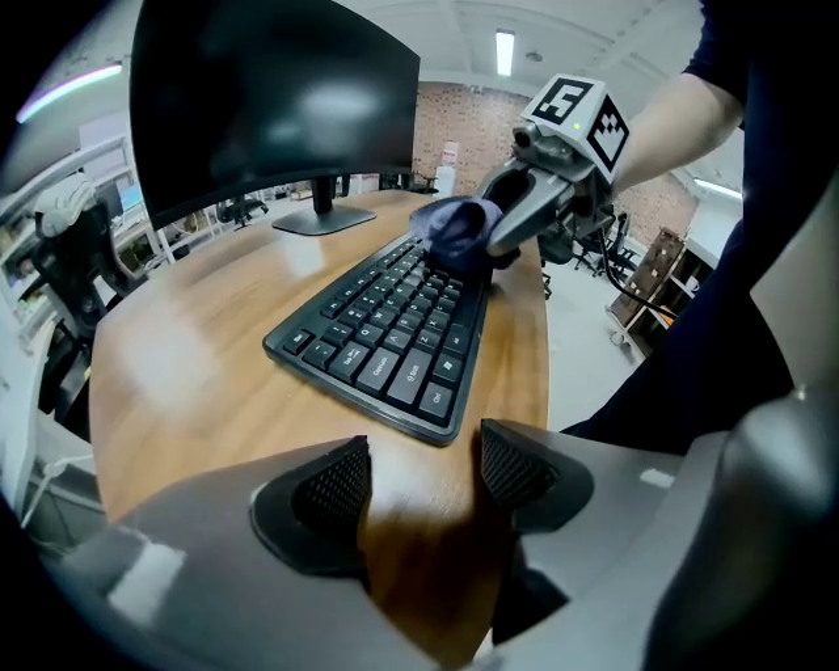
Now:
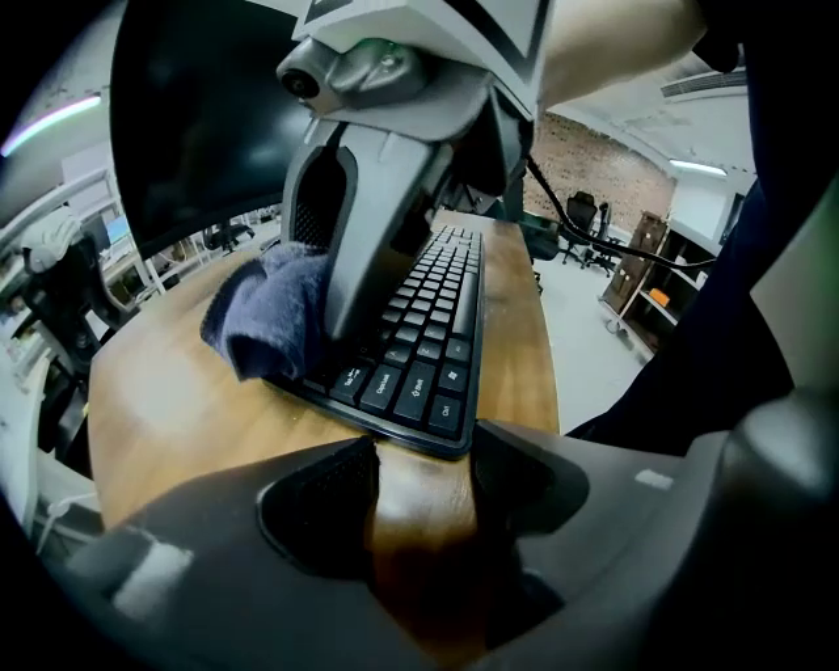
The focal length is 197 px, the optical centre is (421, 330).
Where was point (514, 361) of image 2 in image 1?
[510, 359]
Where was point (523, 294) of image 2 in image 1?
[528, 294]
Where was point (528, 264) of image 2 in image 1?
[538, 265]
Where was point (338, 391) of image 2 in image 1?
[337, 368]
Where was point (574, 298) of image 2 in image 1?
[583, 306]
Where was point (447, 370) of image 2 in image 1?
[443, 359]
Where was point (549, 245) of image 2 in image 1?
[565, 250]
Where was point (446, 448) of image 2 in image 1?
[434, 434]
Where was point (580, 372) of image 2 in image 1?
[577, 380]
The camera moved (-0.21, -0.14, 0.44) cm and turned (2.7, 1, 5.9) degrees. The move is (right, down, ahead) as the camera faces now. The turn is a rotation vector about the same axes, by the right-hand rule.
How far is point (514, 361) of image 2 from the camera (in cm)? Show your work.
In image 1: (510, 359)
Lens distortion: small
Without the rotation = (510, 359) rotated by (-2.7, -1, -5.9) degrees = (509, 359)
Parallax in x = 509 - 514 = -5 px, too small to triangulate
Estimated depth: about 16.3 cm
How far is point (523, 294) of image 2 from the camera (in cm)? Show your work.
In image 1: (528, 294)
Lens distortion: small
Without the rotation = (528, 294) rotated by (-2.7, -1, -5.9) degrees = (519, 293)
Parallax in x = 519 - 523 = -4 px, too small to triangulate
Estimated depth: about 25.2 cm
